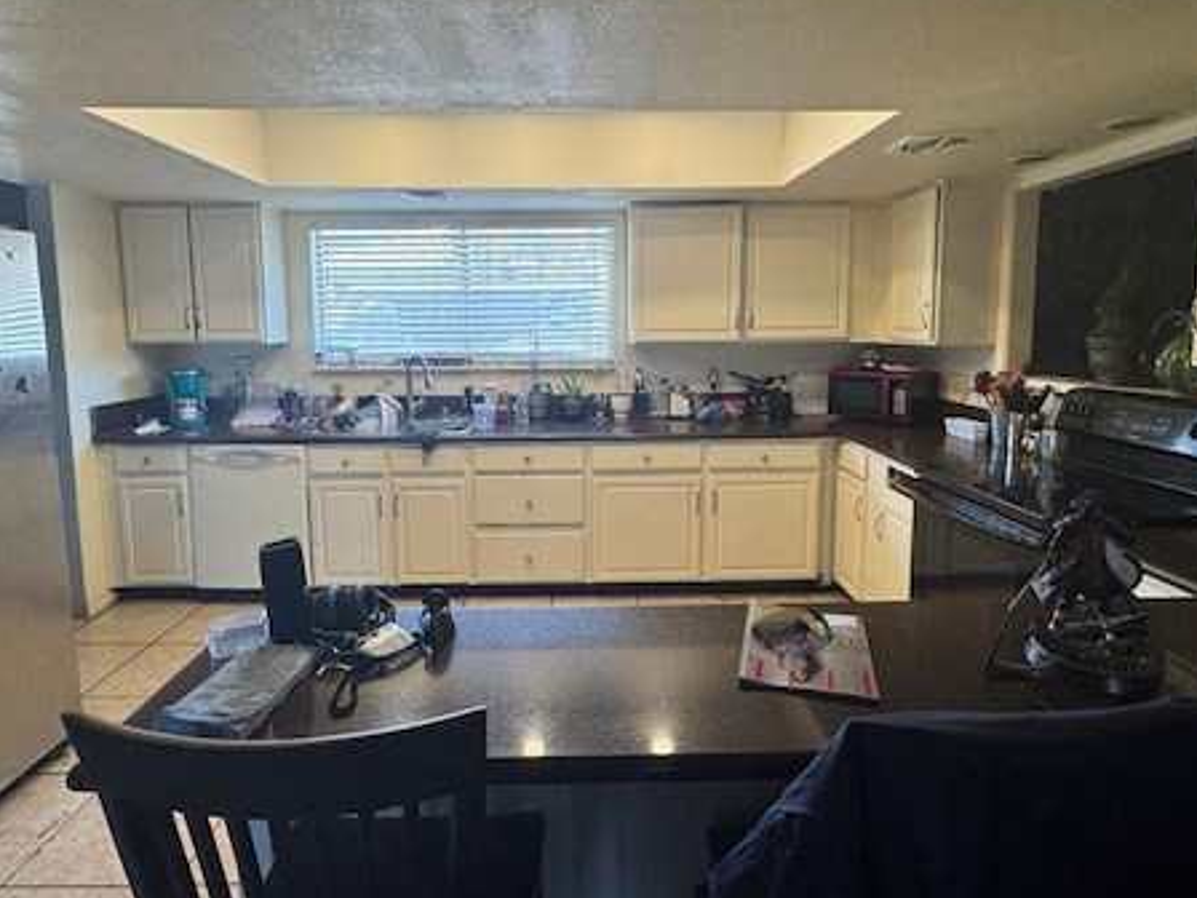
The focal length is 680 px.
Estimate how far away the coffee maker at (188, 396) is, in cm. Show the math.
Edges: (186, 369), (187, 431)
Actual size ~ 35.6 cm
Size in the image = sqrt((187 - 186)**2 + (431 - 369)**2) = 62 px
Depth = focal length * actual size / size in the image = 680 * 35.6 / 62 = 390.5 cm
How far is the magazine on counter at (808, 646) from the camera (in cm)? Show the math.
Edges: (739, 659), (877, 678)
Actual size ~ 24.0 cm
Size in the image = sqrt((877 - 739)**2 + (678 - 659)**2) = 139 px
Depth = focal length * actual size / size in the image = 680 * 24.0 / 139 = 117.4 cm
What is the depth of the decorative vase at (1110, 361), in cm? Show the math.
Edges: (1108, 332), (1108, 385)
Actual size ~ 19.7 cm
Size in the image = 385 - 332 = 53 px
Depth = focal length * actual size / size in the image = 680 * 19.7 / 53 = 252.8 cm
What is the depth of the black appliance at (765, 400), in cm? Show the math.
Edges: (729, 370), (792, 419)
Actual size ~ 46.2 cm
Size in the image = sqrt((792 - 729)**2 + (419 - 370)**2) = 80 px
Depth = focal length * actual size / size in the image = 680 * 46.2 / 80 = 392.7 cm
